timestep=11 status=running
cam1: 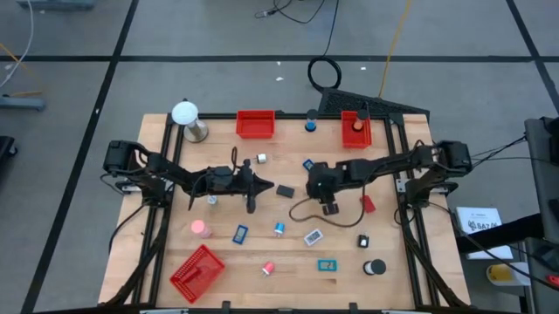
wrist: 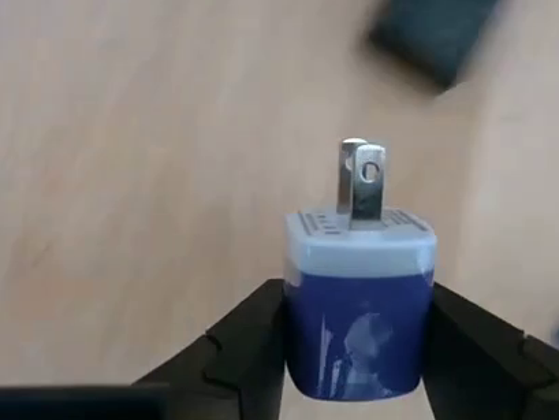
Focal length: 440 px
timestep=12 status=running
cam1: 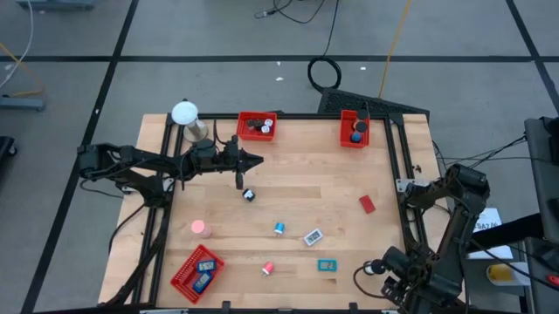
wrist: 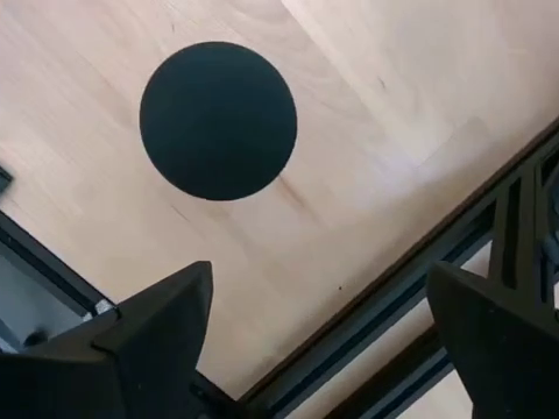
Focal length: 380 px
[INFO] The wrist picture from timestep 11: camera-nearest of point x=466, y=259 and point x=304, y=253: point x=304, y=253
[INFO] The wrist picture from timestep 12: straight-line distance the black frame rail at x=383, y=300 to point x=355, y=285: 2.1 cm
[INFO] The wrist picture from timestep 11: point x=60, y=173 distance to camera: 14.1 cm
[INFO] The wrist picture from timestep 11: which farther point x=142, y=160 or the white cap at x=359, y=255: point x=142, y=160
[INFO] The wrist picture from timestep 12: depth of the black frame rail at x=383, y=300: 22.9 cm
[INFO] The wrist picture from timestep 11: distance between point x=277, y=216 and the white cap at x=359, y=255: 6.6 cm
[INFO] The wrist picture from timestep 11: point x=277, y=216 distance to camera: 14.4 cm
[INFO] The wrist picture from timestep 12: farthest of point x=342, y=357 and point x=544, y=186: point x=342, y=357
